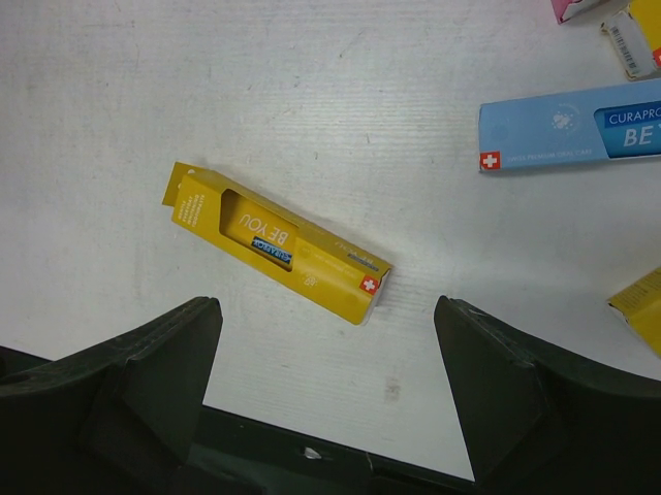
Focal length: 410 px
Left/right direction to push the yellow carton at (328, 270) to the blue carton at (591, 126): right.
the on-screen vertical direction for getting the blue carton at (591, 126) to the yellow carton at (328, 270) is down
